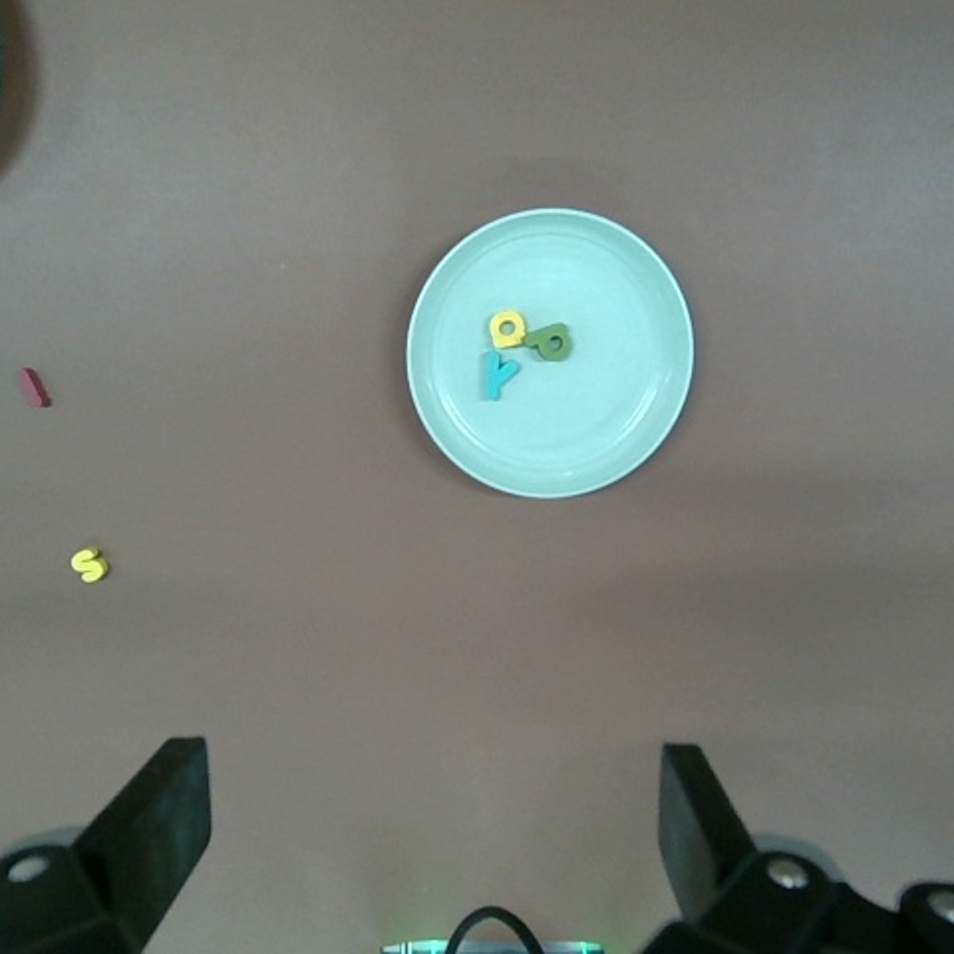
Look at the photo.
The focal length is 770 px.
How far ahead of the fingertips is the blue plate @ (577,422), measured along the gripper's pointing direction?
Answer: About 0.409 m
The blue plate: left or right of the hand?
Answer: Right
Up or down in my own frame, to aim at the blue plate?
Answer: Up
